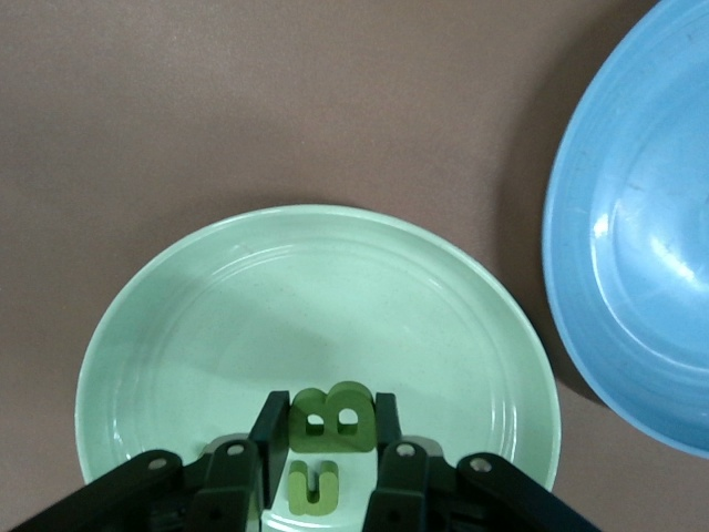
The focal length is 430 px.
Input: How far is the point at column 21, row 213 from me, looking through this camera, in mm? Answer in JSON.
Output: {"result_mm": 185}
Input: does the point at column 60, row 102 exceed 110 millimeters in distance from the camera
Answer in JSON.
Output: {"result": true}
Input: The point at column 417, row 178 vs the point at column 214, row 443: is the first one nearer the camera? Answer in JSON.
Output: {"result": false}
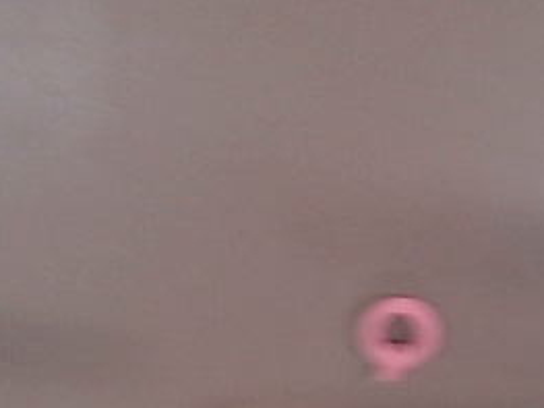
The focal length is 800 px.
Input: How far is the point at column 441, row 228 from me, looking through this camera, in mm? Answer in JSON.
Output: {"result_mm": 354}
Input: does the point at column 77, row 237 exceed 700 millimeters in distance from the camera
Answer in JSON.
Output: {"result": false}
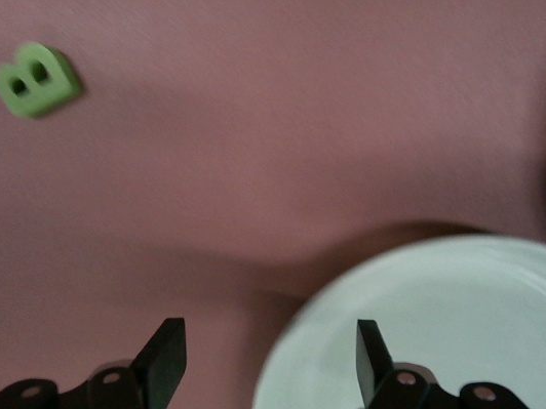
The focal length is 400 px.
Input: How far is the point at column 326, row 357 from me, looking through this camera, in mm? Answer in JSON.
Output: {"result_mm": 205}
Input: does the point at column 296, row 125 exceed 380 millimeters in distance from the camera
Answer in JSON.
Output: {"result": false}
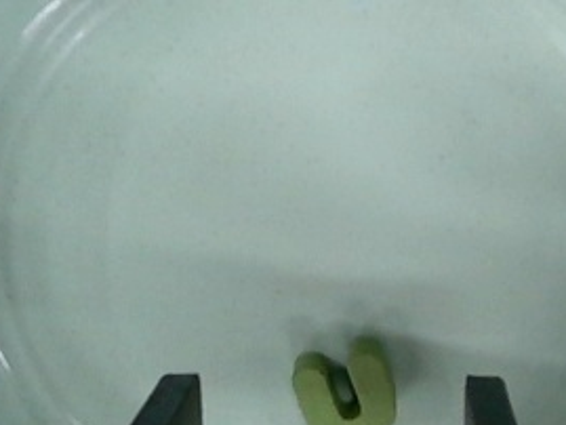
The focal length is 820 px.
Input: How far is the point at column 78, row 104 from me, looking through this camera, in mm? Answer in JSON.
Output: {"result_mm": 194}
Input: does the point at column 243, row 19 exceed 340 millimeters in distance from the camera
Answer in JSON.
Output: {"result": false}
